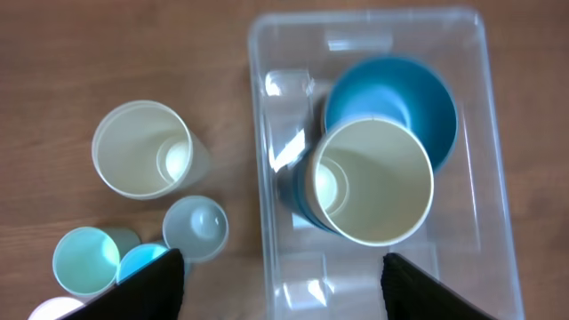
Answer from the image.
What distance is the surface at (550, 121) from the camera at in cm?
Estimated at 47.5 cm.
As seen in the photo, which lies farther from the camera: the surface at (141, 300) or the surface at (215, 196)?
I think the surface at (215, 196).
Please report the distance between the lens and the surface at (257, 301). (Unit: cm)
I'd say 42.3 cm.
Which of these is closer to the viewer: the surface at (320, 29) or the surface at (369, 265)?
The surface at (320, 29), it seems.
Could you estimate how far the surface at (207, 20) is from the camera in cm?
Maybe 45.6 cm.
